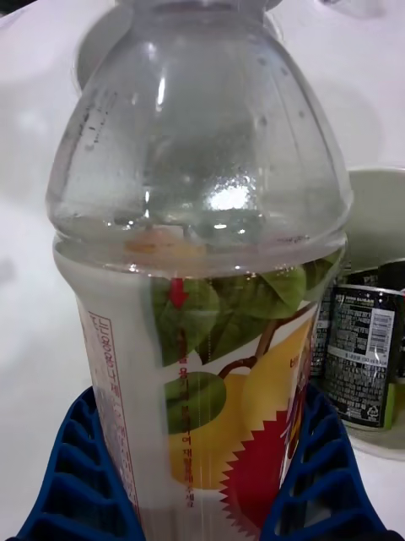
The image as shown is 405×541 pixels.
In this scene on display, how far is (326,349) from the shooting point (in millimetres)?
272

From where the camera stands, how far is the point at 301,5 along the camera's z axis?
64.5cm

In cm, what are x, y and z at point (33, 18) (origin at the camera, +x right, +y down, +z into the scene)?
(-35.2, -54.0, 69.6)

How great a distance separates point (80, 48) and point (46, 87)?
37.1cm

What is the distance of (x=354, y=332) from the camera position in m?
0.25

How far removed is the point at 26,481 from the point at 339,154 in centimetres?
62.5

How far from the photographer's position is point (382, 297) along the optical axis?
243mm

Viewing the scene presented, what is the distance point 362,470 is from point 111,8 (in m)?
0.59

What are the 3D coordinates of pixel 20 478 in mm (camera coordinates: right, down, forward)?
(-220, 253, 403)

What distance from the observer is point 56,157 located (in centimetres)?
55.3

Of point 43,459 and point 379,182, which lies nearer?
point 379,182

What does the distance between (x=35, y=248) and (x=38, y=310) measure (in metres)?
0.10

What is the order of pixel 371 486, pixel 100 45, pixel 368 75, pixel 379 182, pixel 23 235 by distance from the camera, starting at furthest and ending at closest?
pixel 368 75 → pixel 23 235 → pixel 371 486 → pixel 100 45 → pixel 379 182

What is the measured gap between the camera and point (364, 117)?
0.55 m

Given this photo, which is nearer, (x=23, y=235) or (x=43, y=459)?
(x=43, y=459)

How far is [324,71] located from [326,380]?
0.56m

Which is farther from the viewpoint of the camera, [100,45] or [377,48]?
[377,48]

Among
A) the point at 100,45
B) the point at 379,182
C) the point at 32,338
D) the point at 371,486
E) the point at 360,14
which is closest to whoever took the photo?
the point at 379,182

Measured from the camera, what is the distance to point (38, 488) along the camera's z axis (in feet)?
1.31

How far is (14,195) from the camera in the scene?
21.56 inches

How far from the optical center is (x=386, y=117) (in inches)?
21.30

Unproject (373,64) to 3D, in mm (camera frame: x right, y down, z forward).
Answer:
(309, -369, 580)
